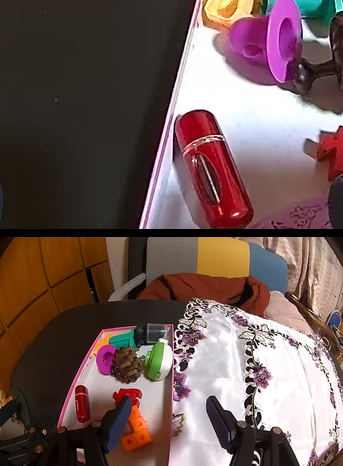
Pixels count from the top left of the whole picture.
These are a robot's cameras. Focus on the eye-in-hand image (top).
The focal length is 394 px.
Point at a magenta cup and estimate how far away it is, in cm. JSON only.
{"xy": [271, 41], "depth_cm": 23.7}
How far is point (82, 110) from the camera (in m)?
0.262
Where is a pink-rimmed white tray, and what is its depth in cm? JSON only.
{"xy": [170, 124], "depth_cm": 22.4}
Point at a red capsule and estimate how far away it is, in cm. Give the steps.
Pixel: (211, 174)
Endpoints: (191, 180), (234, 162)
Span in pixels = sqrt((234 - 191)^2 + (180 - 162)^2) = 47 px
True span: about 2.5 cm
Depth = focal length * true span / span in pixels = 394 * 2.5 / 47 = 21.0 cm
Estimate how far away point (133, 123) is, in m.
0.254
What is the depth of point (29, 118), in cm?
26.0
